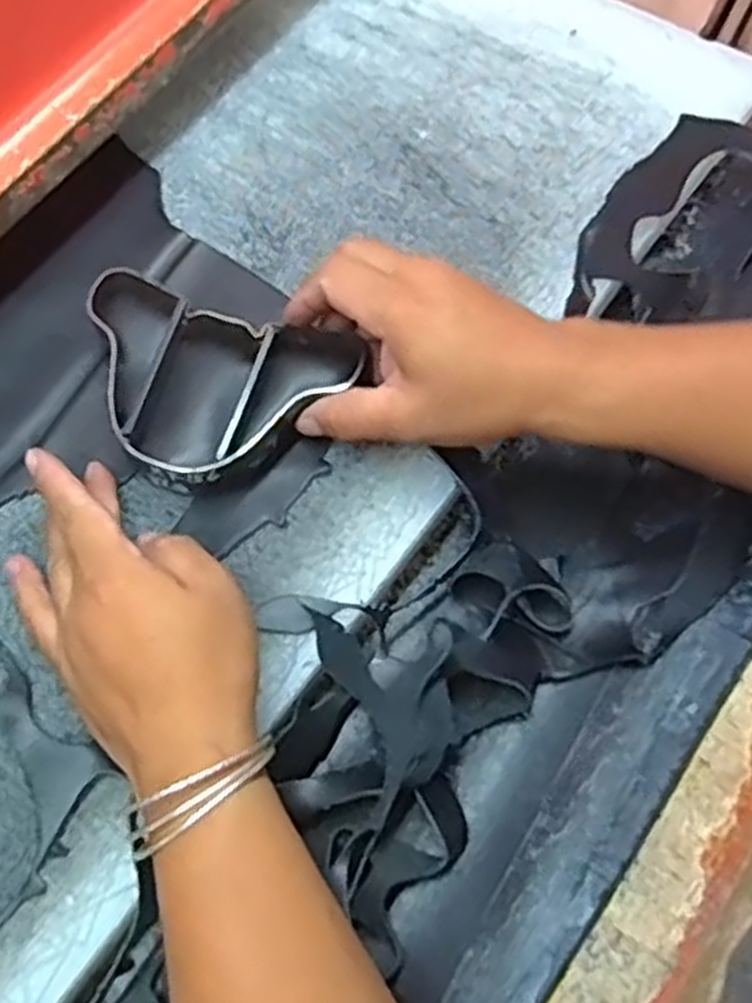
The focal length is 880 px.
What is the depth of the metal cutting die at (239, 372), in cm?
43.6
